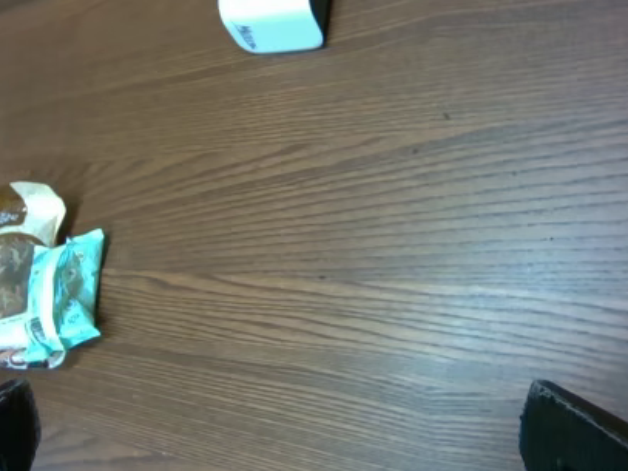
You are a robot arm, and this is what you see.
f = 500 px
Prompt: In three-dimensional space, how far apart are the spot at pixel (198, 453) and the spot at pixel (584, 34)?
Options: 90.1 cm | 11.1 cm | 44.8 cm | 22.3 cm
Response: 44.8 cm

Prompt: Check which of the spot at pixel (201, 400) and the spot at pixel (455, 468) is farther from the camera.
Options: the spot at pixel (455, 468) | the spot at pixel (201, 400)
Response: the spot at pixel (201, 400)

Prompt: What's the range from the camera to the spot at pixel (269, 382)?
Options: 41.6 cm | 20.4 cm | 10.0 cm | 4.9 cm
Response: 41.6 cm

Prompt: Could you tell me how far apart the spot at pixel (411, 3) and the spot at pixel (161, 99) really are?
Options: 26.9 cm | 117.5 cm | 56.3 cm
Response: 26.9 cm

Prompt: is the spot at pixel (411, 3) more distant from the lens than the spot at pixel (584, 34)
Options: No | Yes
Response: Yes

Prompt: Compared with the spot at pixel (161, 99), is the spot at pixel (198, 453) closer to the camera?
Options: Yes | No
Response: Yes

Prompt: How much is the distance from the spot at pixel (269, 382) to the spot at pixel (201, 400)?
Options: 4.8 cm | 7.0 cm | 3.3 cm
Response: 7.0 cm

